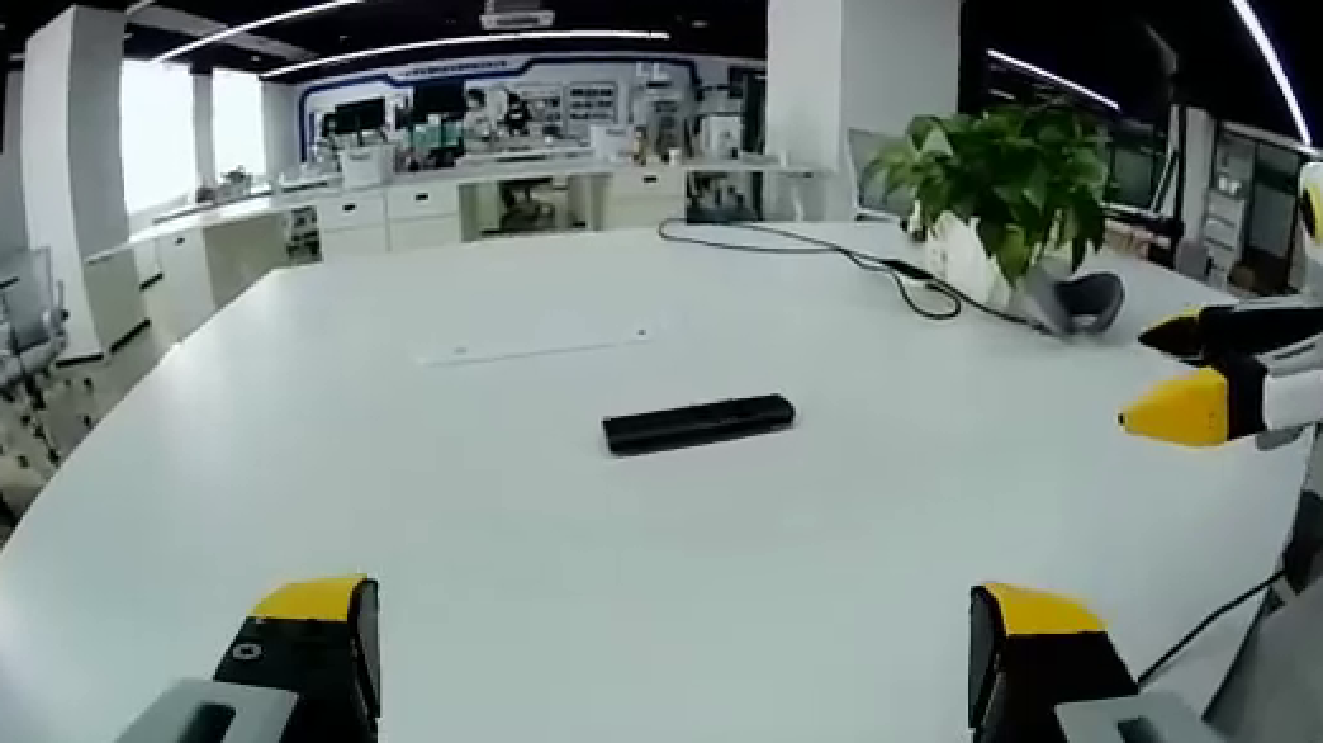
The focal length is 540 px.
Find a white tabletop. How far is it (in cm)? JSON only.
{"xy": [548, 632], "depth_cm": 23.1}
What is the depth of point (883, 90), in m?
3.031
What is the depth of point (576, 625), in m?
0.238
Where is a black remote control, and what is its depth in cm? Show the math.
Position in the image: (695, 424)
Endpoints: (606, 439), (794, 409)
Size in pixels = √((794 − 606)² + (439 − 409)²) = 190 px
Actual size ≈ 15.1 cm
Distance = focal length × actual size ÷ size in pixels = 540 × 15.1 ÷ 190 = 42.9 cm
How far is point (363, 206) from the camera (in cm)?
228.7
